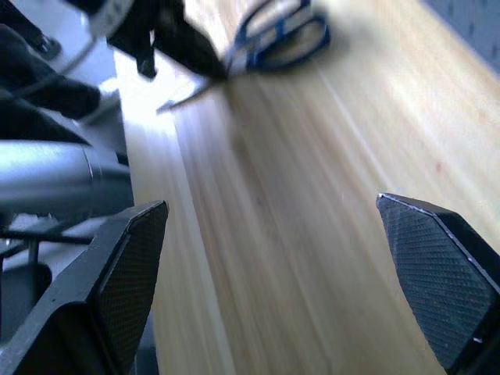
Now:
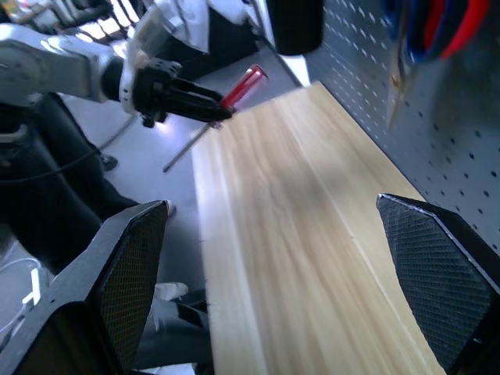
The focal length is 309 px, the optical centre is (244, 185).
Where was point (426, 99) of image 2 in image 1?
out of view
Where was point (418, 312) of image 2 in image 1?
on the gripper
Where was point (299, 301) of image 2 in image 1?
[223, 99]
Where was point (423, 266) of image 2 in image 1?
on the gripper
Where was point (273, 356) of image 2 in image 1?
[192, 159]
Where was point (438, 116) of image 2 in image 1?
out of view
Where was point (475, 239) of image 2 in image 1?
on the gripper
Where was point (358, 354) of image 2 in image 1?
[286, 138]
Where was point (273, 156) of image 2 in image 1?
out of view
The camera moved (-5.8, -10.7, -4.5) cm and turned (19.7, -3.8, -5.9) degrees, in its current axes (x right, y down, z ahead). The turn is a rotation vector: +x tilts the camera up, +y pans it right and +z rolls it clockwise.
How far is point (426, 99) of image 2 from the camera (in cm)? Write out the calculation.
Match in image 1: out of view, so can't triangulate
Depth by eye ≈ 29.6 cm
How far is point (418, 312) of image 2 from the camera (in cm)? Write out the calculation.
Match in image 1: it moves with the camera, so can't triangulate
Depth by eye ≈ 8.0 cm
